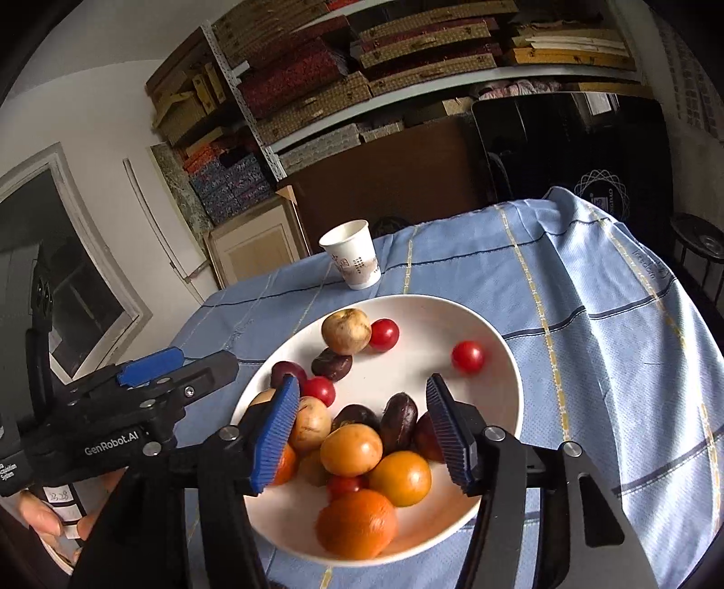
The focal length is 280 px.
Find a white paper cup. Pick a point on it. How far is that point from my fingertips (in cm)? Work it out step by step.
Where the fingertips would meet: pixel (366, 385), depth ≈ 12.9 cm
White paper cup: pixel (353, 254), depth ≈ 36.8 cm
Forward = object depth - fingertip depth = 36.8 - 12.9 = 23.9 cm
Right of the fingertips ≈ -1.5 cm
Down from the fingertips ≈ -10.9 cm
Straight-line distance = sqrt(forward^2 + right^2 + down^2) = sqrt(23.9^2 + (-1.5)^2 + (-10.9)^2) = 26.3 cm
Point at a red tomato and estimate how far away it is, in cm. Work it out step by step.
Position in the image: (385, 334)
Opposite edges: (382, 352), (387, 318)
Size in the image = sqrt((387 - 382)^2 + (352 - 318)^2) = 34 px
Actual size ≈ 3.3 cm
Depth = focal length * actual size / size in the image = 280 * 3.3 / 34 = 27.2 cm
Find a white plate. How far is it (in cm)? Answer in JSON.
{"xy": [498, 354], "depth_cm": 19.2}
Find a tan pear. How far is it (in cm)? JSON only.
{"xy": [346, 331], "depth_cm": 25.3}
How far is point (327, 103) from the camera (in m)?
0.921
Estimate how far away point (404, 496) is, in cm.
13.7
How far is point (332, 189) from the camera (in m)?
1.162
